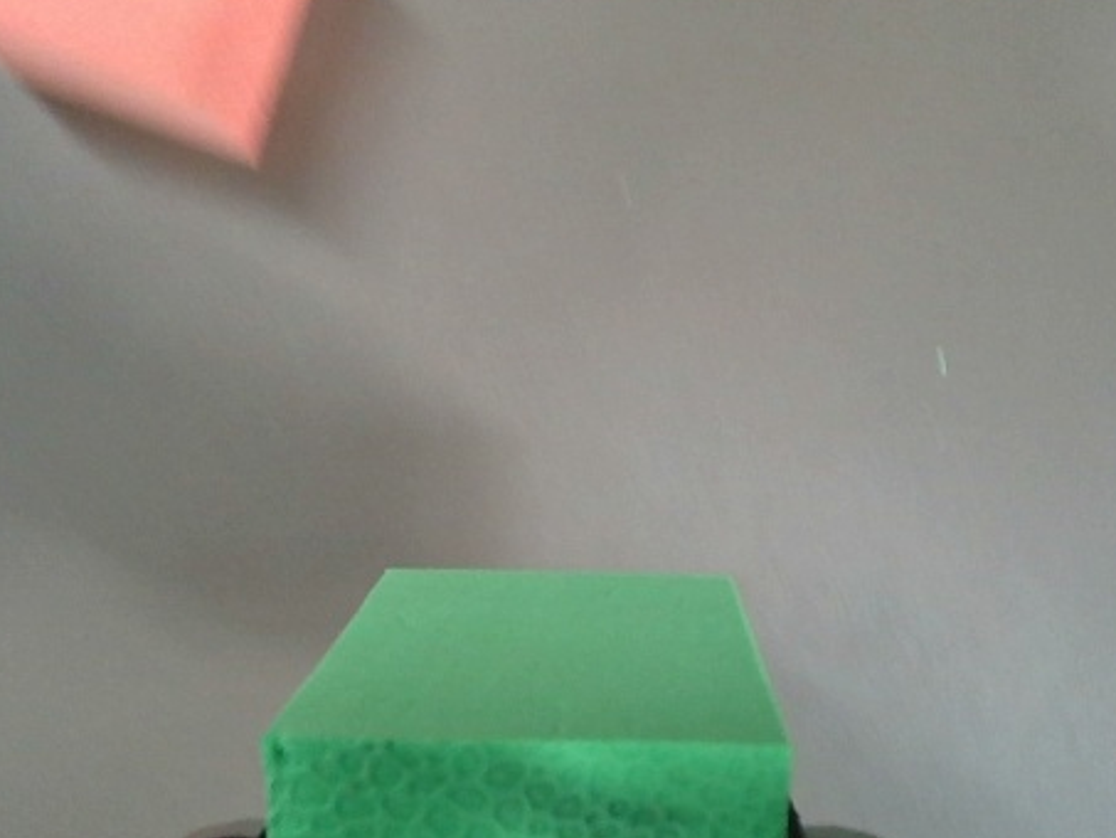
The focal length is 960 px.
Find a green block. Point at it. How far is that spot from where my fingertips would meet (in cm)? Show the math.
Where the fingertips would meet: pixel (549, 808), depth ≈ 16.4 cm
Green block: pixel (533, 767), depth ≈ 11.1 cm
Forward = object depth - fingertip depth = 11.1 - 16.4 = -5.3 cm
Right of the fingertips ≈ 0.2 cm
Down from the fingertips ≈ -2.5 cm
Distance = √(forward² + right² + down²) = √((-5.3)² + 0.2² + (-2.5)²) = 5.9 cm
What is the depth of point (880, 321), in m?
0.26
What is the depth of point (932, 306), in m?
0.27
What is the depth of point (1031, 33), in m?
0.26
